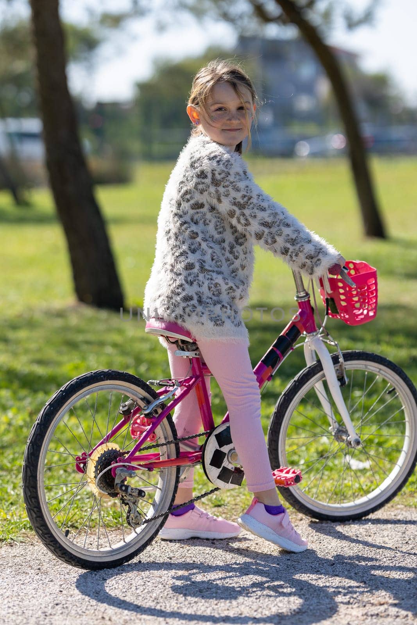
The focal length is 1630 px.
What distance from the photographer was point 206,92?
6.68m

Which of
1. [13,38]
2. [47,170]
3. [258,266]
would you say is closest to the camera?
[47,170]

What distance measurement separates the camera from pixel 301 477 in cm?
755

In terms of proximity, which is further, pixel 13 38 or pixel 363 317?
pixel 13 38

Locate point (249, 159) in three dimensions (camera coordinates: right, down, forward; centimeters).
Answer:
(195, -729, 7769)

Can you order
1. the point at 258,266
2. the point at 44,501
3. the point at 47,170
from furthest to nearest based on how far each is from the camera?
the point at 258,266 → the point at 47,170 → the point at 44,501

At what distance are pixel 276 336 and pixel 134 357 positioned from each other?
2.60 m

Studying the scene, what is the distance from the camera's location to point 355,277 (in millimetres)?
6742

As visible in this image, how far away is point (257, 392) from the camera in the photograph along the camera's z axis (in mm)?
6867

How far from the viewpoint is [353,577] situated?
21.2 ft

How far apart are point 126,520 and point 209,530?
74 centimetres

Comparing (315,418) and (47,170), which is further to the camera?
(47,170)

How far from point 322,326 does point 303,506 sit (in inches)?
34.4

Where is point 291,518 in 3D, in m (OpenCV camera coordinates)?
(0.40, 1.00, 7.93)

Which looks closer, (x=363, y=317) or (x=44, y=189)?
(x=363, y=317)

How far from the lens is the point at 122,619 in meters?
5.80

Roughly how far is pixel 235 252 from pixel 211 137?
49cm

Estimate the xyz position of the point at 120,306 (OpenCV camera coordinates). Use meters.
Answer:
(-1.08, -0.07, 20.14)

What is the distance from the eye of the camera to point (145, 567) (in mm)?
6750

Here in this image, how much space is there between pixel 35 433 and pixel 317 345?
5.60 feet

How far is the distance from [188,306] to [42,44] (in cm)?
1266

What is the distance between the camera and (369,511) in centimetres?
782

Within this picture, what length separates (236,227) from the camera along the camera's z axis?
6.72 metres
